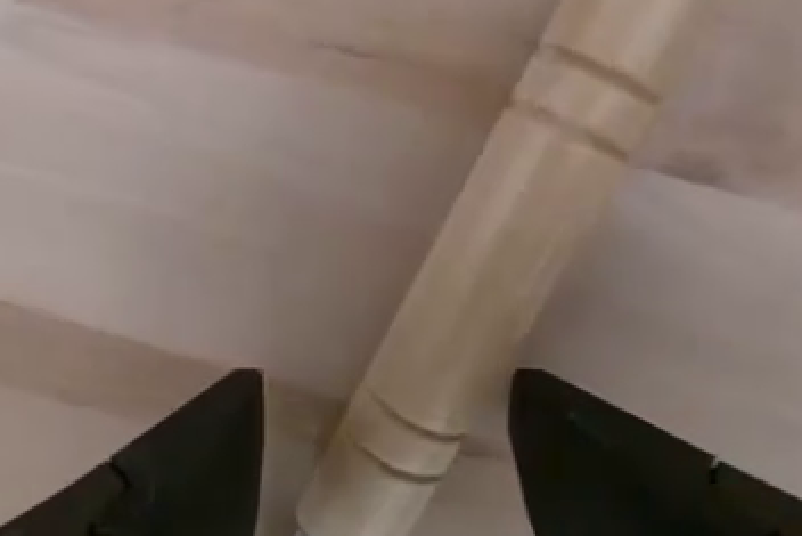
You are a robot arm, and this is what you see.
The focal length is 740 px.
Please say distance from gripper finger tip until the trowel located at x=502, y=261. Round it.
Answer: Measured from the fingertips, the trowel located at x=502, y=261 is 1 in away.
